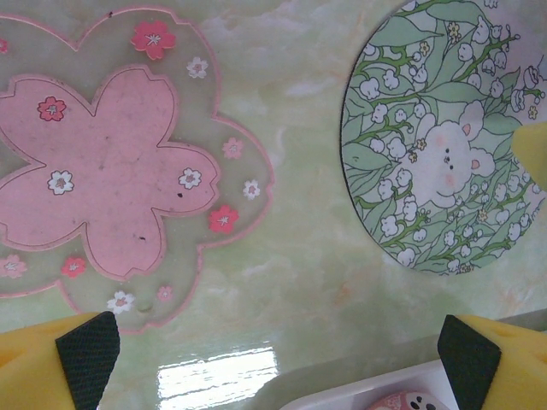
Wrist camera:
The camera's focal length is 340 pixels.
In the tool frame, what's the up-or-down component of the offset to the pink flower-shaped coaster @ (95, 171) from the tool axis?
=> 0.011 meters up
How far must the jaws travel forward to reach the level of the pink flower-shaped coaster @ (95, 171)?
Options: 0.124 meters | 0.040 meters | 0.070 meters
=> 0.070 meters
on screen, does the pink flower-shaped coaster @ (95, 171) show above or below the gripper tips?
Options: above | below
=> above
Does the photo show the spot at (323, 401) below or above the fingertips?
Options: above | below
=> below
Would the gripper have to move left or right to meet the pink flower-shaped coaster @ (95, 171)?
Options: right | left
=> left
